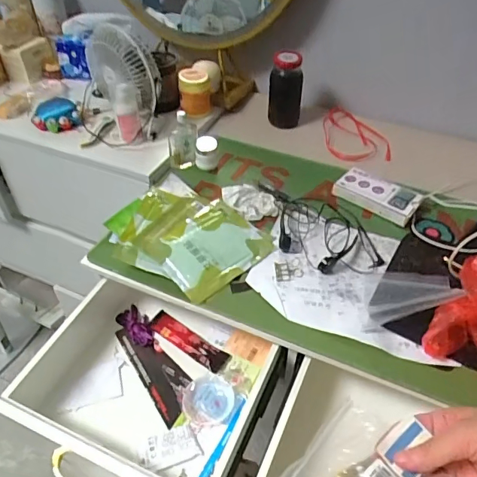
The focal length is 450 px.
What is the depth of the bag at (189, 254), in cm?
68.6
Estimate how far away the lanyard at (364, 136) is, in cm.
92.8
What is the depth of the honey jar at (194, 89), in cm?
95.5
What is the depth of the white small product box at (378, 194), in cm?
75.9
